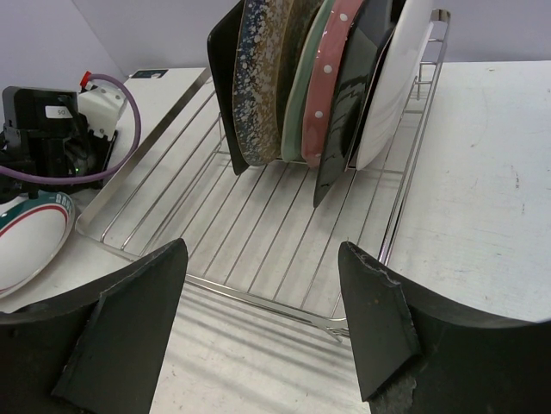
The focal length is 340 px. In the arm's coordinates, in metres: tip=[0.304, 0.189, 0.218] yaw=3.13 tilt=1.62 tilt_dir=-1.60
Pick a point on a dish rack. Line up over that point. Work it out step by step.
Dish rack: at (263, 249)
Going straight down, the gripper lands at: (335, 379)
Error right in the picture ≈ -0.069 m
Error up in the picture ≈ 0.146 m
Picture right, in the arm's axes = (cos(yaw), sin(yaw)) = (cos(3.13), sin(3.13)) = (-1.000, 0.012)
Picture up, in the arm's axes = (-sin(yaw), cos(yaw)) = (-0.012, -1.000)
Move = error right × picture right + error up × picture up = -0.069 × (-1.000, 0.012) + 0.146 × (-0.012, -1.000) = (0.067, -0.147) m
New position = tip + move = (0.304, 0.189) + (0.067, -0.147) = (0.371, 0.042) m
Distance to move = √(0.067² + (-0.147)²) = 0.162 m
Lined up already (within 0.02 m)? 0.162 ≥ 0.02, so no
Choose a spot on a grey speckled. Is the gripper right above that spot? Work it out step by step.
Grey speckled: at (264, 16)
Going straight down, the gripper lands at: (335, 379)
Error right in the picture ≈ 0.007 m, ignoring height (the point only appears left of the landing spot because of the viewpoint)
Error up in the picture ≈ 0.190 m
Picture right, in the arm's axes = (cos(yaw), sin(yaw)) = (cos(3.13), sin(3.13)) = (-1.000, 0.012)
Picture up, in the arm's axes = (-sin(yaw), cos(yaw)) = (-0.012, -1.000)
Move = error right × picture right + error up × picture up = 0.007 × (-1.000, 0.012) + 0.190 × (-0.012, -1.000) = (-0.009, -0.190) m
New position = tip + move = (0.304, 0.189) + (-0.009, -0.190) = (0.295, -0.001) m
Distance to move = √((-0.009)² + (-0.190)²) = 0.190 m
Lined up (within 0.02 m)? 0.190 ≥ 0.02, so no
